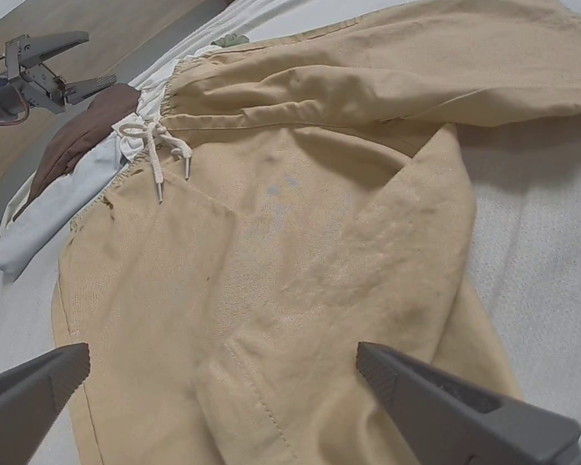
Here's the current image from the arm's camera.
- So which is further, the spot at pixel [412, 286] or the spot at pixel [424, 114]?
- The spot at pixel [424, 114]
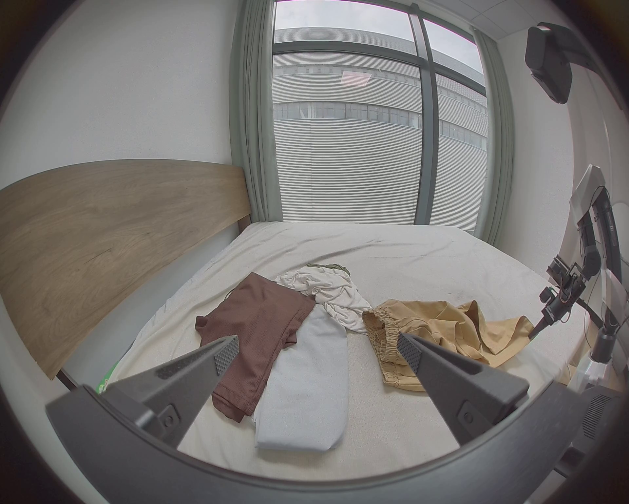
- So which is further, the spot at pixel [377, 106] or the spot at pixel [447, 214]?
- The spot at pixel [447, 214]
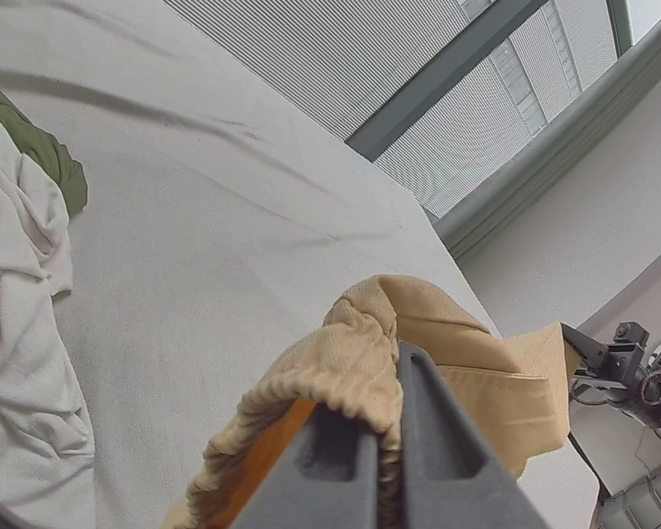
- So which is further, the spot at pixel [140, 226] or the spot at pixel [259, 196]?
- The spot at pixel [259, 196]
